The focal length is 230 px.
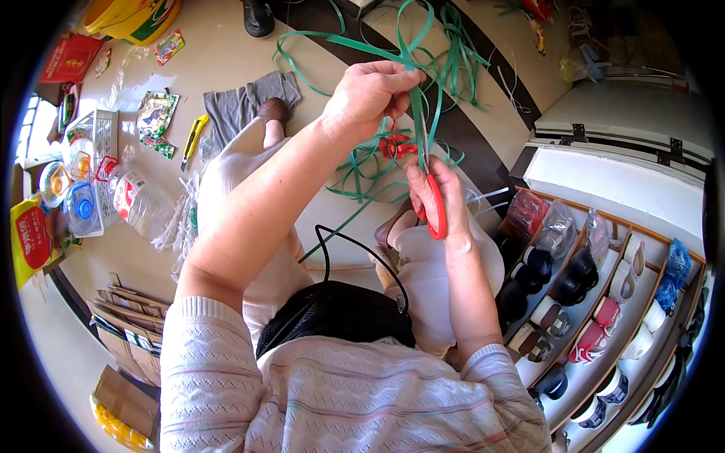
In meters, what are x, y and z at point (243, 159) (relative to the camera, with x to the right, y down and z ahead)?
(-0.153, -0.074, 0.253)

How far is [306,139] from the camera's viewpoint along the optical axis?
19.3 centimetres

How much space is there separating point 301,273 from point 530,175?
87.3 cm

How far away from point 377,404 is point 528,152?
3.363ft

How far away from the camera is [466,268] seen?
0.950 feet

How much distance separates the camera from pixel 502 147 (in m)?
0.801

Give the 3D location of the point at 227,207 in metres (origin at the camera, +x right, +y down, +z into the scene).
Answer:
(-0.128, -0.011, 0.187)

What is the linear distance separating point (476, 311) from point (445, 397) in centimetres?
15.0

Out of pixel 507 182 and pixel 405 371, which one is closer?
pixel 405 371

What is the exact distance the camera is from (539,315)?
495 mm

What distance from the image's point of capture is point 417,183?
26.2 centimetres

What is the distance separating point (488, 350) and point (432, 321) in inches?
5.07

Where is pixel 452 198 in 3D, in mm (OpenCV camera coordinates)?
(102, -24, 265)

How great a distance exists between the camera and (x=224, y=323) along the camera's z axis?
0.151 meters

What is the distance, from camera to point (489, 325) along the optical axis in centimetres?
29.2

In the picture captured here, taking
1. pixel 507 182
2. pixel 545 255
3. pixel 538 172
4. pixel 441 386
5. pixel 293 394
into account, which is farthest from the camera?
pixel 507 182

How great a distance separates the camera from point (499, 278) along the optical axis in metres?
0.355

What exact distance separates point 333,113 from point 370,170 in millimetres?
493

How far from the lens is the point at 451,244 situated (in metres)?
0.289

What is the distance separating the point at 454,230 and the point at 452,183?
0.058 metres

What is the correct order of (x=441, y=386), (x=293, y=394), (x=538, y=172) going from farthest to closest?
(x=538, y=172)
(x=441, y=386)
(x=293, y=394)

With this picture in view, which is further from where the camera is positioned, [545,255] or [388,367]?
[545,255]
